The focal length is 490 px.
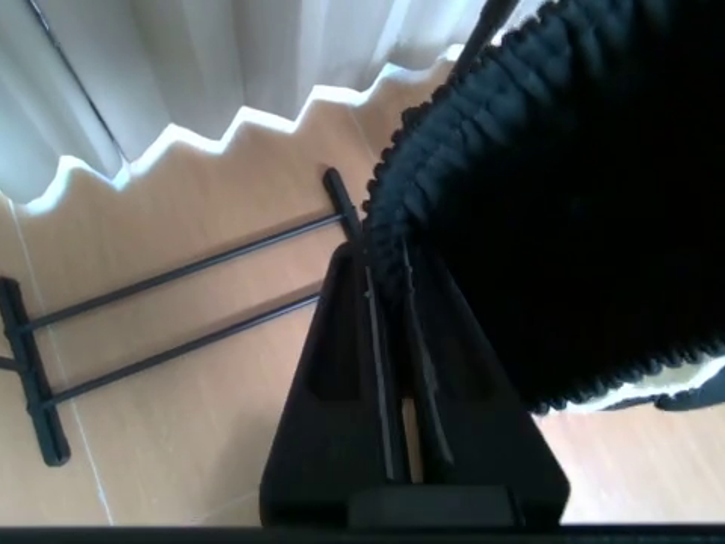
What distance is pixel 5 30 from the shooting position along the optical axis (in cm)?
72.9

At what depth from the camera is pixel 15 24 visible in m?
0.724

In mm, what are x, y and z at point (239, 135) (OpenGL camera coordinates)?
(-324, 357, -1270)

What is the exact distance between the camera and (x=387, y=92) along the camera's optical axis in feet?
4.556

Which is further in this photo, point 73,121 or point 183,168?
point 183,168

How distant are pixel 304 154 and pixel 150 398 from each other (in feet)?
2.288

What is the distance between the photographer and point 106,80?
93.1cm

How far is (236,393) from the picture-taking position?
106.9 cm

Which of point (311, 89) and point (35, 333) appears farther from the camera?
point (311, 89)

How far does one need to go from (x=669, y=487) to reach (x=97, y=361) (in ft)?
4.402

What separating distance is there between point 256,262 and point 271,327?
16.1cm

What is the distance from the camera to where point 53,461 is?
958 mm

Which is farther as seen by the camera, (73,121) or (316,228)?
(316,228)

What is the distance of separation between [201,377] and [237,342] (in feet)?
0.354

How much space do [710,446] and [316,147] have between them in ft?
4.064

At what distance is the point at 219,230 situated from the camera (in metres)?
1.174

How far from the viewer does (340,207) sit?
1219 millimetres

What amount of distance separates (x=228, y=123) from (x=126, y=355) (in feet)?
2.044

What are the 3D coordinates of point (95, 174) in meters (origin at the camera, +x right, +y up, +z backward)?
(-0.648, 0.237, -1.162)

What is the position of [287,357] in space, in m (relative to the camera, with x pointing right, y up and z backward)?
(-0.172, -0.193, -1.110)

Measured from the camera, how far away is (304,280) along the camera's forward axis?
3.840ft
